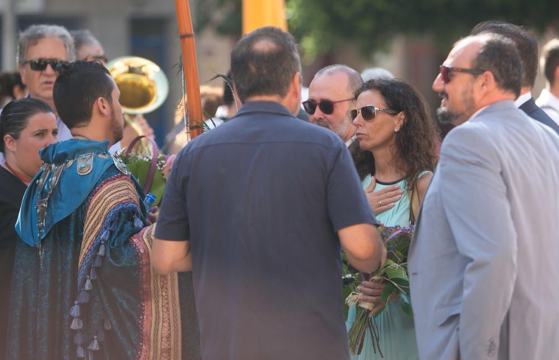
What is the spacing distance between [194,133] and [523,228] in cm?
237

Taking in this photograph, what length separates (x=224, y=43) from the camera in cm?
3525

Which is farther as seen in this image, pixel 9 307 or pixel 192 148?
pixel 9 307

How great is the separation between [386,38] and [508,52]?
21664 millimetres

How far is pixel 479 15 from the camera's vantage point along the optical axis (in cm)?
2552

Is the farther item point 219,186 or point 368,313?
point 368,313

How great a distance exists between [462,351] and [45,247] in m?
2.42

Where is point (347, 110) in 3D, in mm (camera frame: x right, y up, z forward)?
(410, 418, 9484)

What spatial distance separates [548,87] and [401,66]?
27303 mm

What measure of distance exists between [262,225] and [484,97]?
94 centimetres

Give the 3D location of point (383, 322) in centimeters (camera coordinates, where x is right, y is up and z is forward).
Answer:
(49, -67, 746)

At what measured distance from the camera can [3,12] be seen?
1198 inches

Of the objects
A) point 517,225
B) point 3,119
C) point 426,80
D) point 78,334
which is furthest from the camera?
point 426,80

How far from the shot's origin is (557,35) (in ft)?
88.2

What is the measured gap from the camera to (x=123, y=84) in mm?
12812

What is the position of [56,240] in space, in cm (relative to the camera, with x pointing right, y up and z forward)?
(-101, -27, 716)

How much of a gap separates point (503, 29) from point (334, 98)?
6.02ft

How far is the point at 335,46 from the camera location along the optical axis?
2753cm

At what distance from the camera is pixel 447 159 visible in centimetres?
548

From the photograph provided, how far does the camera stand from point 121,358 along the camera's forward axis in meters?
6.92

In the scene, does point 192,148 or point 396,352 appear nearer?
point 192,148

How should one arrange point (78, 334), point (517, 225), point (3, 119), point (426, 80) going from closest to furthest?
point (517, 225) → point (78, 334) → point (3, 119) → point (426, 80)

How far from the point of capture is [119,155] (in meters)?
8.48
